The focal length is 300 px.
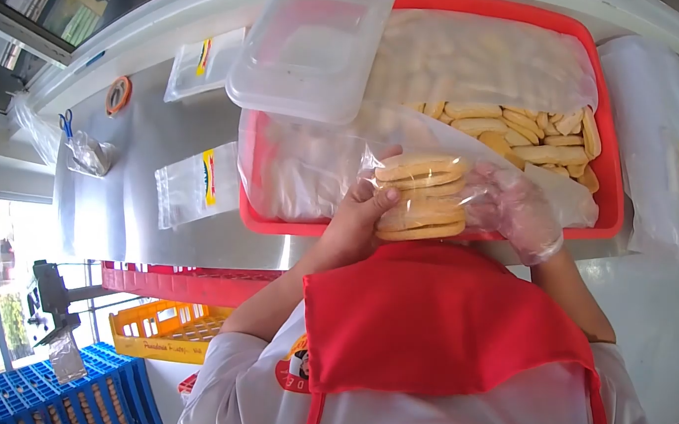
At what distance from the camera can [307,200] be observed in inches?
17.03

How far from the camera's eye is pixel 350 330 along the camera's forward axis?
0.721 ft

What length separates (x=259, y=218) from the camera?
0.440 meters

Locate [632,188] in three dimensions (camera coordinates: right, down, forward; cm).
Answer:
(53.0, -5.1, 35.8)

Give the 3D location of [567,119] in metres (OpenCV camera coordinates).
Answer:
(0.378, -0.163, 0.387)

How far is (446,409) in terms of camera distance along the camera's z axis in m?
0.161

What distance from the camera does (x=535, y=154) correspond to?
39.3cm

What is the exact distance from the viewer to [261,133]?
1.450 feet

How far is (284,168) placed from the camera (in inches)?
17.49

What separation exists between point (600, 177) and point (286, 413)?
0.557m

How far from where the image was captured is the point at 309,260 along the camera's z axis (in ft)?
1.128

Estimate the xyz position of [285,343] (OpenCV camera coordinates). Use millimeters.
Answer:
(-48, 111, 241)

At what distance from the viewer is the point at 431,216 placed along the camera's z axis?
1.020 feet
